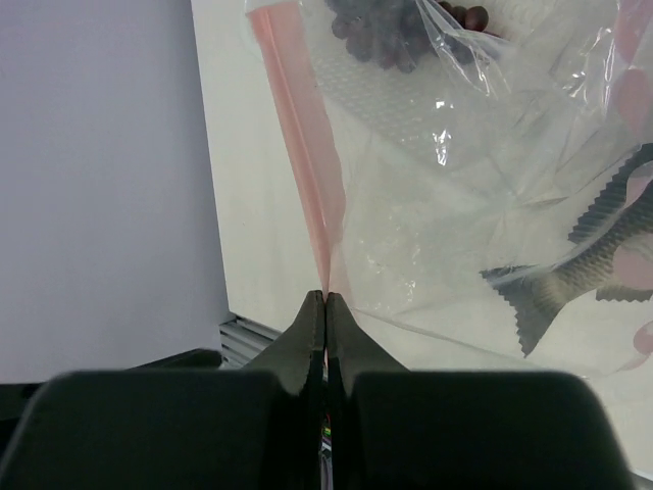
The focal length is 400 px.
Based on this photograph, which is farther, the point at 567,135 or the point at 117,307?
the point at 117,307

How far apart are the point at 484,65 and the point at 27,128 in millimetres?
632

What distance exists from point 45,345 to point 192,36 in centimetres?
58.9

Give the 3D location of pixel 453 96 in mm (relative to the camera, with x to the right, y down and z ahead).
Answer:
(101, -126, 327)

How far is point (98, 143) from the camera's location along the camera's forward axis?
0.647 m

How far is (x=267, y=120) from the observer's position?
1.883 ft

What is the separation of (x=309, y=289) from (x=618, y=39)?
16.90 inches

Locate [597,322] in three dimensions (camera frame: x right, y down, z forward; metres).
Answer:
(0.207, 0.056, 0.307)

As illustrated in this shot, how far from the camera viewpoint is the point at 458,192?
33.2 centimetres

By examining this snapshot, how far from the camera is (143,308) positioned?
2.360 feet

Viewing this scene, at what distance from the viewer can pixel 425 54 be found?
1.109ft

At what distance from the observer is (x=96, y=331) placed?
2.195ft

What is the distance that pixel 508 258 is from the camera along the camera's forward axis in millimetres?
322

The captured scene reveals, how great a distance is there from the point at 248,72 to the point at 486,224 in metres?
0.435

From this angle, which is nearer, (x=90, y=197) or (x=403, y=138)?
(x=403, y=138)

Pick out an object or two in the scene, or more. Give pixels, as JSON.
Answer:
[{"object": "zipper", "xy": [296, 133]}]

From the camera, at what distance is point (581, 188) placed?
28.4cm

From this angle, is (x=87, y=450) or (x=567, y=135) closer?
(x=87, y=450)
